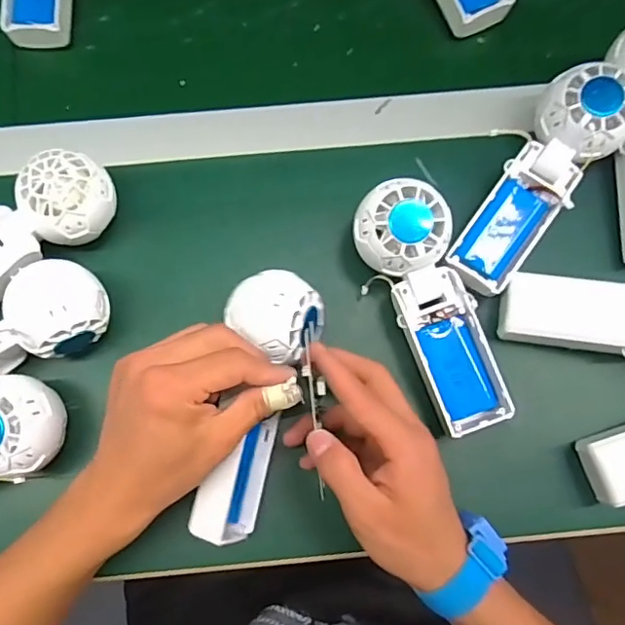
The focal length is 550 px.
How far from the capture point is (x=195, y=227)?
1.370 ft

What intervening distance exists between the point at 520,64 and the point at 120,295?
374 mm

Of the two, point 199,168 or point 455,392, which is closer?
point 455,392

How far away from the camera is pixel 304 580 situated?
475 mm

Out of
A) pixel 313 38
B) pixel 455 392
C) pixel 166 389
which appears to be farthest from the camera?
pixel 313 38

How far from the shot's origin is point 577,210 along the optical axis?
0.439 m

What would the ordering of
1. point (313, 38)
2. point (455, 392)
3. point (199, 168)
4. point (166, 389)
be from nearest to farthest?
point (166, 389) < point (455, 392) < point (199, 168) < point (313, 38)

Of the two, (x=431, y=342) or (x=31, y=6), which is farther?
(x=31, y=6)

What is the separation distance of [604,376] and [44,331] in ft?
1.270

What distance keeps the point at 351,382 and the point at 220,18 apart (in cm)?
33.6

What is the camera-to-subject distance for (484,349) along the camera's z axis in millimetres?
370

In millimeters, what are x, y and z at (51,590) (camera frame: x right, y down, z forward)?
(-152, 161, 298)

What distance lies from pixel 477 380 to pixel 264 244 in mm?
185

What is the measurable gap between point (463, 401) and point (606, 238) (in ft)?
0.564

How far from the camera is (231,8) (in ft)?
1.531

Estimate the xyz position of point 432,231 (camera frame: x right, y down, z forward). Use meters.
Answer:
(0.077, -0.052, 0.363)

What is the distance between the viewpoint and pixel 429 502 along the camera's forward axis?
0.986 ft

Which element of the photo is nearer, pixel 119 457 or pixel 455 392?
pixel 119 457

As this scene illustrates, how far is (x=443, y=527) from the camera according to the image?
11.95 inches

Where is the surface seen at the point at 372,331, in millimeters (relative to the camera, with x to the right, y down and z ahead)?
(43, 15, 405)

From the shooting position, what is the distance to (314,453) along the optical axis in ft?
1.016

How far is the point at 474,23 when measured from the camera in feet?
1.488

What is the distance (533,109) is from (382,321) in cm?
19.0
